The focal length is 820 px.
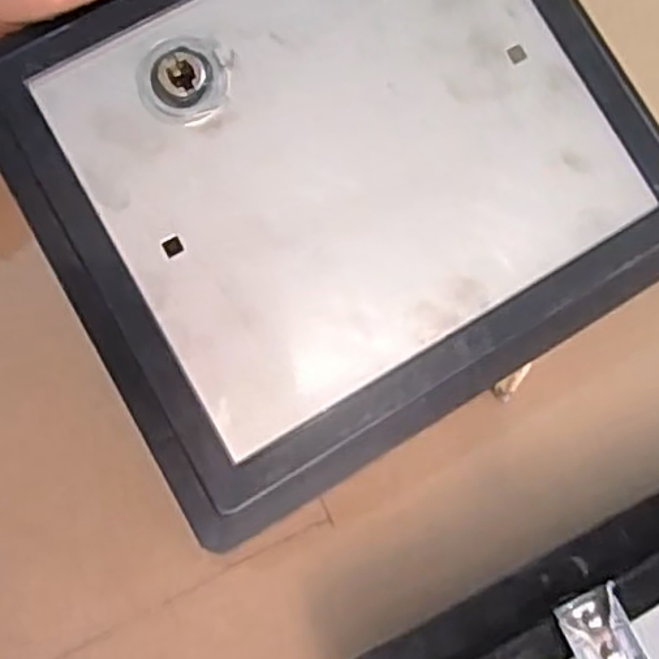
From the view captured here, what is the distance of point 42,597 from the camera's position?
0.293 meters

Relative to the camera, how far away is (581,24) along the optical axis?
0.285 m

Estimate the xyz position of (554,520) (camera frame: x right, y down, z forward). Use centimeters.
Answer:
(7.7, 6.2, 29.7)

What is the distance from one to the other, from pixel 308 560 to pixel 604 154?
17.5 cm

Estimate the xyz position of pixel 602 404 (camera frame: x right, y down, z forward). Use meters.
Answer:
(0.099, 0.025, 0.308)

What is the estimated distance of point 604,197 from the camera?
0.950 ft

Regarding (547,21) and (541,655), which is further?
(547,21)

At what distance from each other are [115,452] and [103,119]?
0.119 meters

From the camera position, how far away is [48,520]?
11.82 inches

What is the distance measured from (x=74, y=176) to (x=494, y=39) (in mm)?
156

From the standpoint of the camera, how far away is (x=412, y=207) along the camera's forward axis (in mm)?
284

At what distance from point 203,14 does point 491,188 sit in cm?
11.8

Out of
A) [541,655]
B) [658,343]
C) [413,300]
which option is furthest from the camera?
[658,343]

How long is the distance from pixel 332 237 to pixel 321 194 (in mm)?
15

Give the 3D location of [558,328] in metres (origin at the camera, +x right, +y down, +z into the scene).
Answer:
(0.081, -0.002, 0.295)

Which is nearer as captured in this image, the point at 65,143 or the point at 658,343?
the point at 65,143

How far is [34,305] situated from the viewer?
1.049 feet

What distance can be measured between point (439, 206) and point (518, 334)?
5.2 centimetres

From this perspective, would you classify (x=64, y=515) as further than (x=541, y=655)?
Yes

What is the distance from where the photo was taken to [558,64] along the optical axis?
0.287 metres

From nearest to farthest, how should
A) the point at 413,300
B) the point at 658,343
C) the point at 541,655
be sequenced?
the point at 541,655, the point at 413,300, the point at 658,343

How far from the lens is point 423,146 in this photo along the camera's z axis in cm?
28.4

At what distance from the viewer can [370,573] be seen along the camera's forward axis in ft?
0.963
